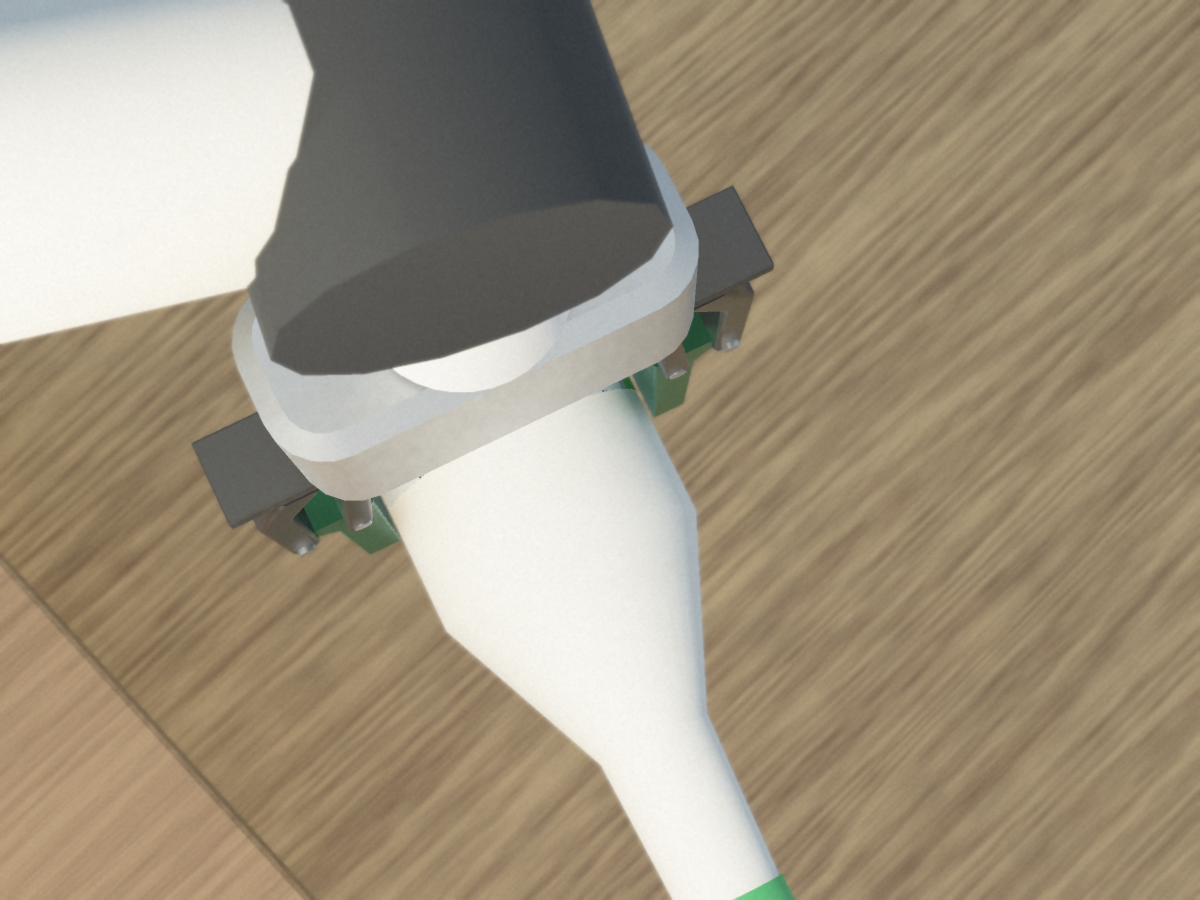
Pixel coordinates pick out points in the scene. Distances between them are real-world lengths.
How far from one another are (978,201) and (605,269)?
143.4 centimetres

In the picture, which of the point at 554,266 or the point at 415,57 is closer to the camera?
the point at 415,57

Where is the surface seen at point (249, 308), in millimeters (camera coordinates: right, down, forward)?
(-70, -28, 458)

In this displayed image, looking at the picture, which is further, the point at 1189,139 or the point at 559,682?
the point at 1189,139

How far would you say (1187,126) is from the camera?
1.755 m

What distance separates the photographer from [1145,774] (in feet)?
5.422

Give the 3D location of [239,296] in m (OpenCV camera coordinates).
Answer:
(-0.269, -0.115, 1.720)

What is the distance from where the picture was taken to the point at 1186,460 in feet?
5.580

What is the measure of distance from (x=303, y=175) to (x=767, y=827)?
4.513 ft

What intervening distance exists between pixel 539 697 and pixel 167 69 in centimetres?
33.2

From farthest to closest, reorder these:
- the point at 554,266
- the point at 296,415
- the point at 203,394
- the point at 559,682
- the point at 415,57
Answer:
the point at 203,394
the point at 559,682
the point at 296,415
the point at 554,266
the point at 415,57

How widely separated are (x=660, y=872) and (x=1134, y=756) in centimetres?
111.1

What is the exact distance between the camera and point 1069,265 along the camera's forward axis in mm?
1731

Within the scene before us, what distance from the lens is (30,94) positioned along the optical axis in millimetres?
299

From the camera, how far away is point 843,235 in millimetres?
1735

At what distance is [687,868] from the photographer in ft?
1.980

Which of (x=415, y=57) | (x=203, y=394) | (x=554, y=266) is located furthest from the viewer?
(x=203, y=394)

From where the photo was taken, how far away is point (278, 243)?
1.036 ft

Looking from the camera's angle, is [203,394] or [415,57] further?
[203,394]

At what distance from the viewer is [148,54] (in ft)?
1.002

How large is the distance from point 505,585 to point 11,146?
12.34 inches

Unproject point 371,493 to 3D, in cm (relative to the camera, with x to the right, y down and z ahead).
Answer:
(-4.9, 0.9, 49.6)
